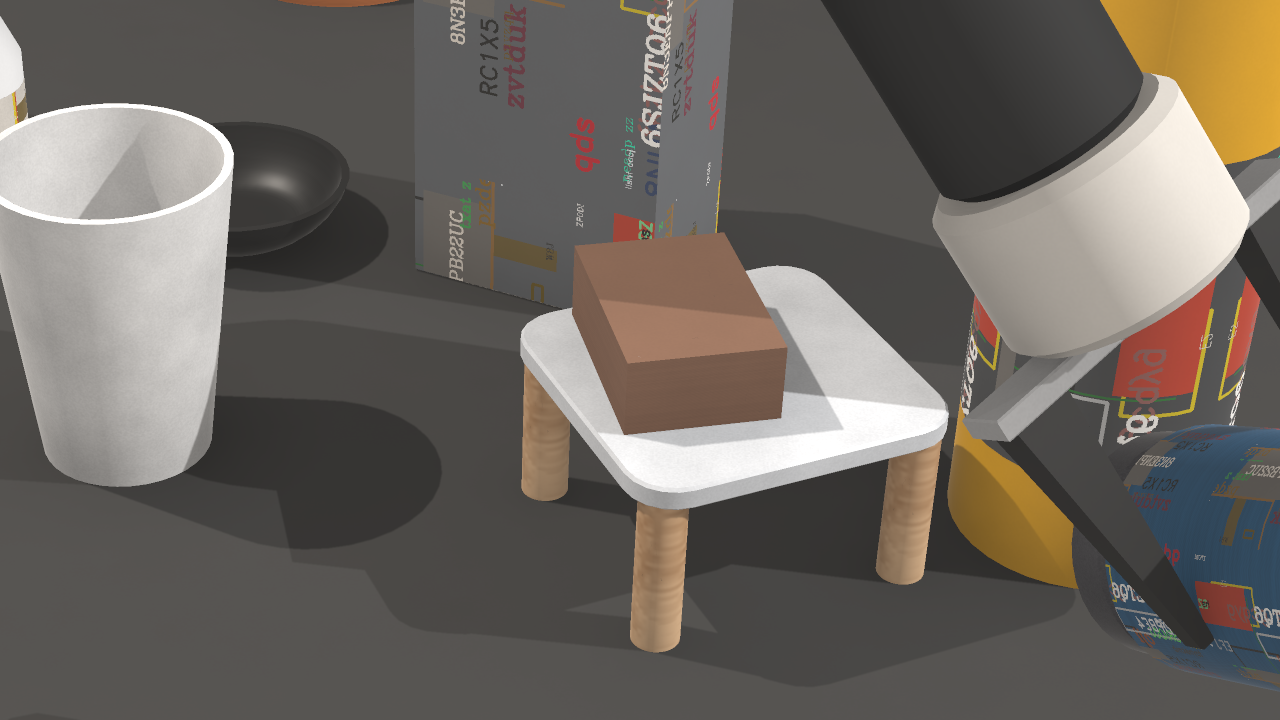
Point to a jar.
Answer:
[1207,546]

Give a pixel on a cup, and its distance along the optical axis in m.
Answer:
(117, 283), 0.766 m

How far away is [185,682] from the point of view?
73.8 cm

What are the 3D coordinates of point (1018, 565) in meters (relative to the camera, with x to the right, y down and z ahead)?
(0.123, 0.067, 0.800)

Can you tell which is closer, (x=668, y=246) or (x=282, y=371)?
(x=668, y=246)

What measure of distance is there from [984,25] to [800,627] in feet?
0.95

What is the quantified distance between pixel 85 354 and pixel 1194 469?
0.36 m

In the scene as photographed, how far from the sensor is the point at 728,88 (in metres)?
1.09

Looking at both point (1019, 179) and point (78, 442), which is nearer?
point (1019, 179)

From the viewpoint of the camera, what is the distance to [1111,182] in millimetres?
537

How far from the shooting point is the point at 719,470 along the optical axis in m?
0.73

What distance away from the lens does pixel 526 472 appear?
0.82 meters

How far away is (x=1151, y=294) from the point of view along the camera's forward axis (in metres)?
0.54

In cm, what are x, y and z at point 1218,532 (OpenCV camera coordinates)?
(13.5, 4.0, 57.8)

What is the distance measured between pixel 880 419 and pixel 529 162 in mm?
199

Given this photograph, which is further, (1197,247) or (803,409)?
(803,409)

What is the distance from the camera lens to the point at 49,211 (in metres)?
0.82

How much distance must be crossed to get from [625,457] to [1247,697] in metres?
0.20

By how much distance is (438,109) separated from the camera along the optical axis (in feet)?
2.96
